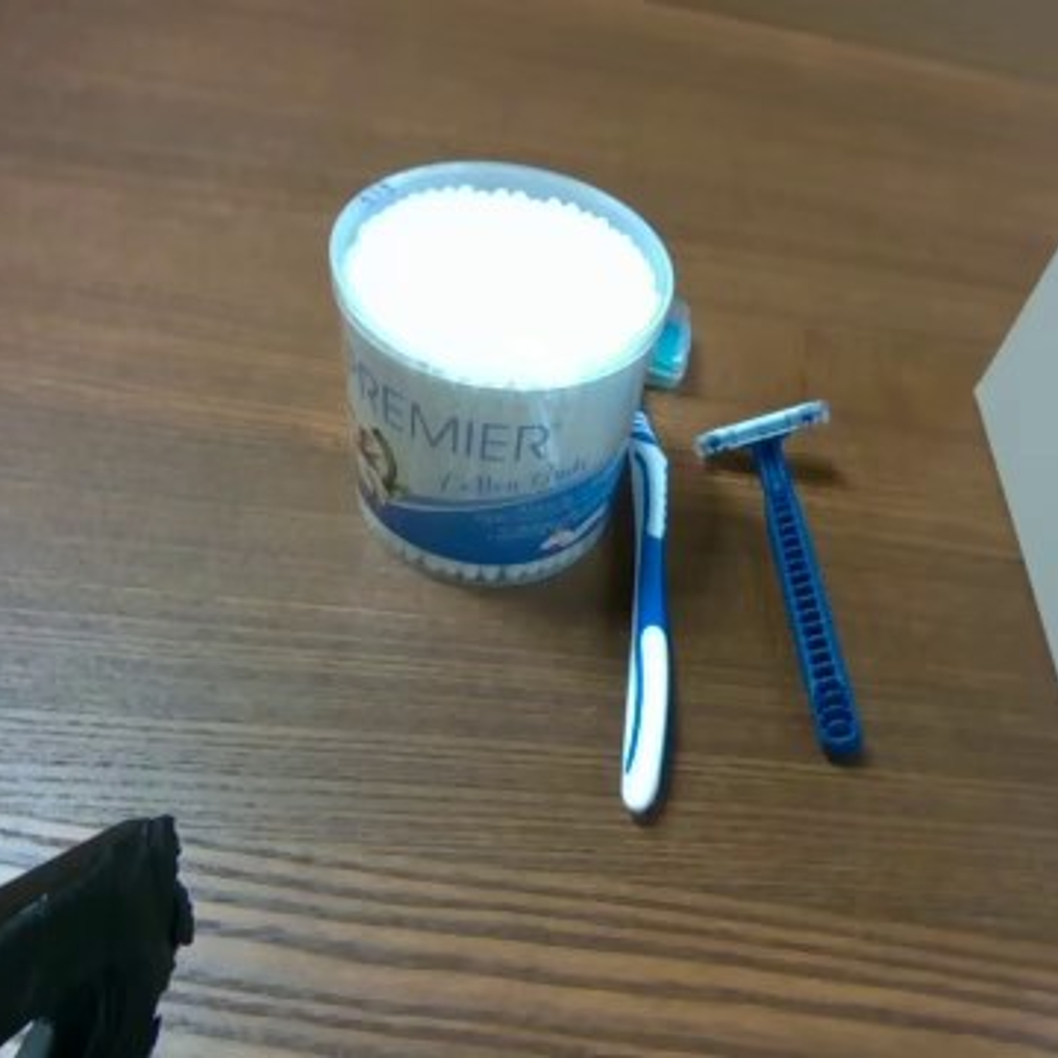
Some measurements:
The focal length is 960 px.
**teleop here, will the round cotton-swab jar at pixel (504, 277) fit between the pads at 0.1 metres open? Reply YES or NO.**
YES

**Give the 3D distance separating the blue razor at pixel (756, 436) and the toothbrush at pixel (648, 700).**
10.1 centimetres

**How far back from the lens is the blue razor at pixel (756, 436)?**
29.7 centimetres

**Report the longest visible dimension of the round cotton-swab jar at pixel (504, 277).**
10.7 centimetres

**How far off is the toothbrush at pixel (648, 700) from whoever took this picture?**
23.3 centimetres

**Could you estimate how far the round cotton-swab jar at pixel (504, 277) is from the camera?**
22.0 centimetres

